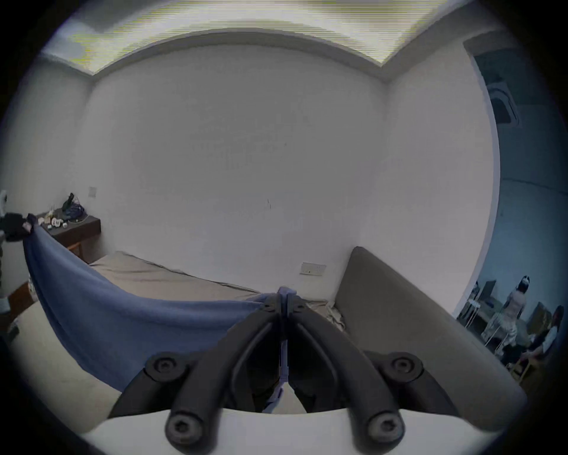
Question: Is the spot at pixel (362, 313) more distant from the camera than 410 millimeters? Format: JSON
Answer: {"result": true}

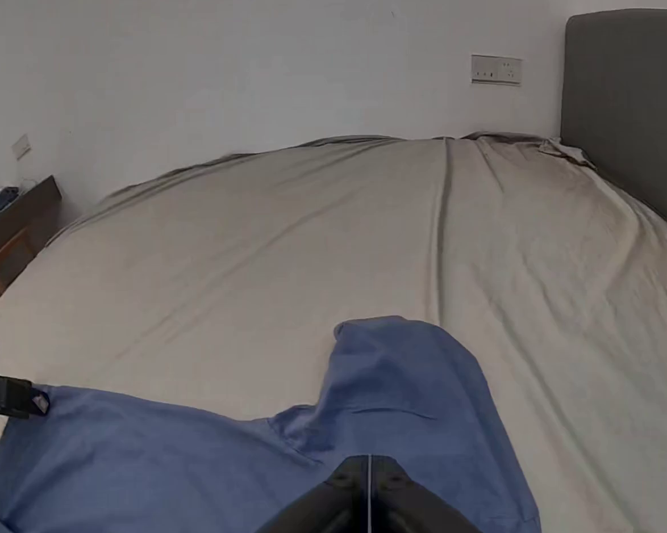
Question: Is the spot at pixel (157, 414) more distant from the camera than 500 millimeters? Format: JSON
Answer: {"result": false}

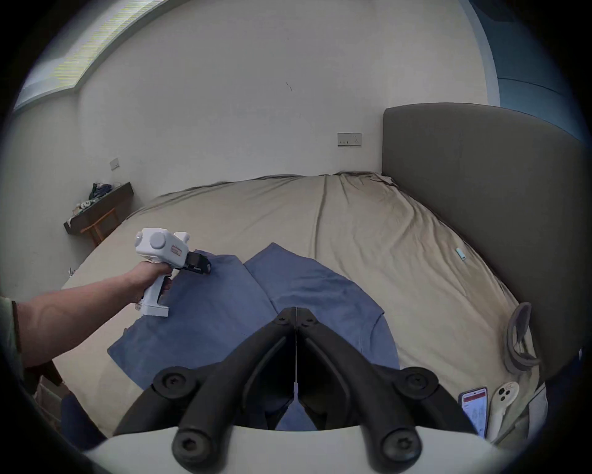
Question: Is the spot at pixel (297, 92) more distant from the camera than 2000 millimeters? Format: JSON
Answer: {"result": false}

